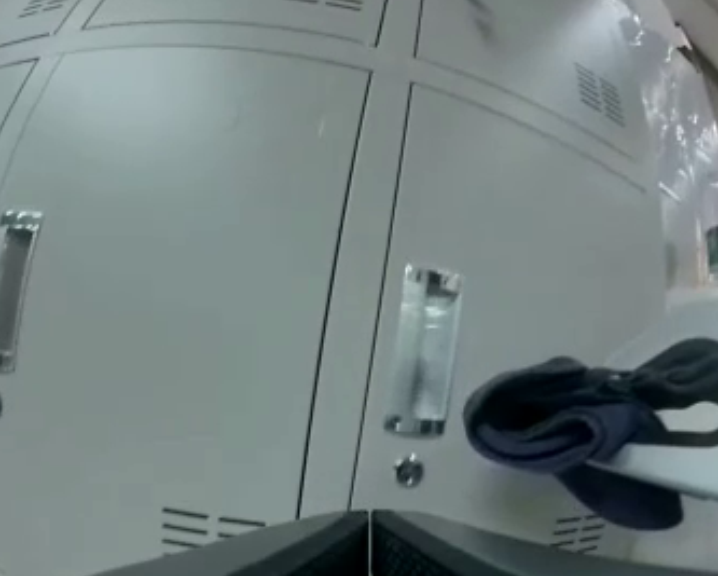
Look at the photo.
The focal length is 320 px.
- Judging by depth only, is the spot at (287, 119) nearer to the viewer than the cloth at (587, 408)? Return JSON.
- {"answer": false}
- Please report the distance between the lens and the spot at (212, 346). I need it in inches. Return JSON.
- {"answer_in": 7.0}
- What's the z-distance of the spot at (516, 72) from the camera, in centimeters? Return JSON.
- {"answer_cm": 26.6}
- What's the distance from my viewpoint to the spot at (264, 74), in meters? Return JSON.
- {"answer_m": 0.218}
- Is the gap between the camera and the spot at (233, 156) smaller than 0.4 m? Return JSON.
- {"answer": true}
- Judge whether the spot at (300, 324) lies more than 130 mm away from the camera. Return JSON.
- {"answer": true}
